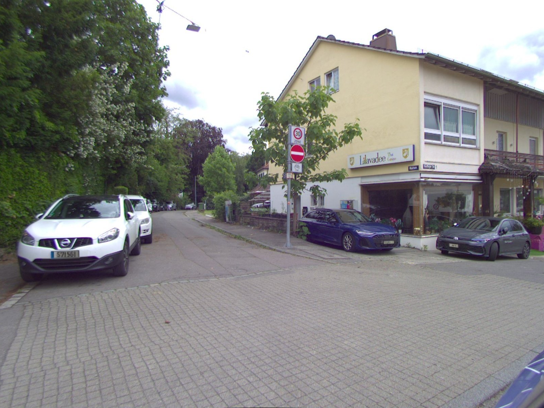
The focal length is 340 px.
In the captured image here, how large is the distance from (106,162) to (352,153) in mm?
10736

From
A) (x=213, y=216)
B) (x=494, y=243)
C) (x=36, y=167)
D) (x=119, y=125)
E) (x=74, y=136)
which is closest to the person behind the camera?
(x=36, y=167)

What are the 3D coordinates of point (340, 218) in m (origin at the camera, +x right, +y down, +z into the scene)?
(2.88, 0.60, 14.33)

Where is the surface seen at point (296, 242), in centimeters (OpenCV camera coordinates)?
(87, 133, 1198)

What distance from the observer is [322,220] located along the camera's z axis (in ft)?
43.6

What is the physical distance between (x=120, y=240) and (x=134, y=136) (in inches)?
351

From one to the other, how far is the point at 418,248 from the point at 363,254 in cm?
339

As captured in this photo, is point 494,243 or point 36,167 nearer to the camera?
point 36,167

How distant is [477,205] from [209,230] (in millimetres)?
12574

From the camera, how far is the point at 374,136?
48.7ft

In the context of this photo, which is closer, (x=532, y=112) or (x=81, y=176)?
(x=81, y=176)

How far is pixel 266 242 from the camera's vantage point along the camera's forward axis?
11868mm

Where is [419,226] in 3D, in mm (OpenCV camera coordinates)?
(5711, 831, 13261)

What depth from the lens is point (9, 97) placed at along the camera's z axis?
6.70 metres

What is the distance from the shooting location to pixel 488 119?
1810cm

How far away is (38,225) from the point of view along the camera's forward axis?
19.7ft

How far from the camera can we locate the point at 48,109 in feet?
30.0

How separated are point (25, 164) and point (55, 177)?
49.2 inches

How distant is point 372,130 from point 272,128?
489cm

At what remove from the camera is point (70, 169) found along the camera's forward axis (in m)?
10.6

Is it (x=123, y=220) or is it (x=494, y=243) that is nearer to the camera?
(x=123, y=220)

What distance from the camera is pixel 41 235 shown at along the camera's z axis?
5.70 meters

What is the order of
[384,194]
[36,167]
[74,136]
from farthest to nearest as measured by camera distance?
1. [384,194]
2. [74,136]
3. [36,167]
